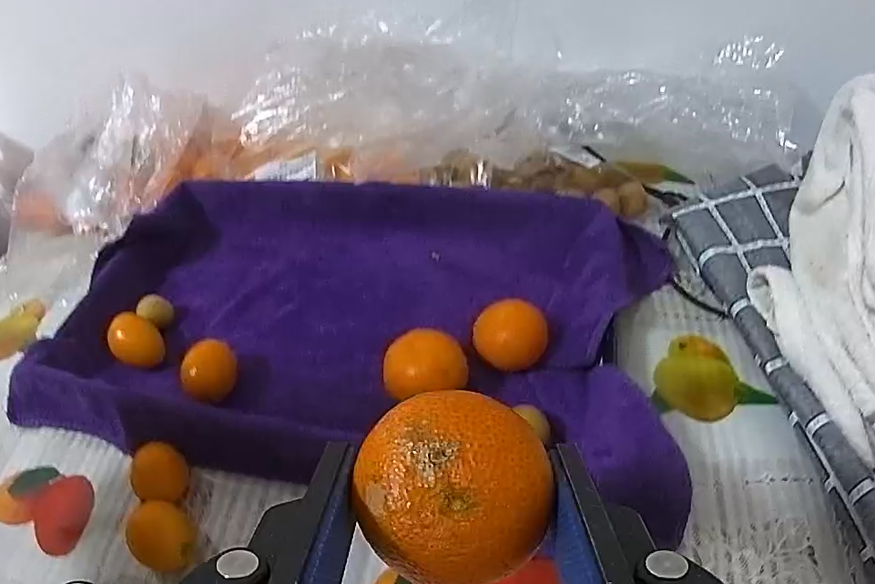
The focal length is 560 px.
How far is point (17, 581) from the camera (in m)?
0.21
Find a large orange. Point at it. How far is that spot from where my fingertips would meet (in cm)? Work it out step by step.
Where the fingertips would meet: at (454, 468), depth: about 12.9 cm
Large orange: at (452, 474), depth: about 9.9 cm
Forward = object depth - fingertip depth = 9.9 - 12.9 = -3.0 cm
Right of the fingertips: about 0.0 cm
Down from the fingertips: about -0.8 cm
Straight-line distance = sqrt(forward^2 + right^2 + down^2) = sqrt((-3.0)^2 + 0.0^2 + (-0.8)^2) = 3.1 cm
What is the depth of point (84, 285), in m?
0.38
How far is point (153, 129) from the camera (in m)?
0.42
